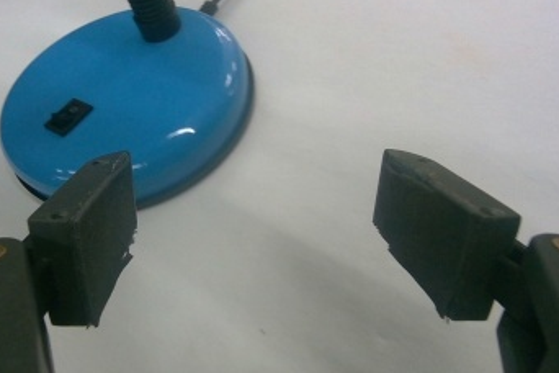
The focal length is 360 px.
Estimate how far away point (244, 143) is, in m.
0.179
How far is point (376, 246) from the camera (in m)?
0.139
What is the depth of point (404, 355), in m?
0.117
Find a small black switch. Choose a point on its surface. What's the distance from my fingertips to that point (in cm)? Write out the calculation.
Where the fingertips would meet: pixel (258, 197), depth ≈ 11.2 cm
Small black switch: pixel (72, 113), depth ≈ 17.5 cm
Ahead = object depth - fingertip depth = 17.5 - 11.2 = 6.3 cm
Right of the fingertips ≈ -8.6 cm
Down from the fingertips ≈ -3.7 cm
Total distance = sqrt(ahead^2 + right^2 + down^2) = sqrt(6.3^2 + (-8.6)^2 + (-3.7)^2) = 11.3 cm
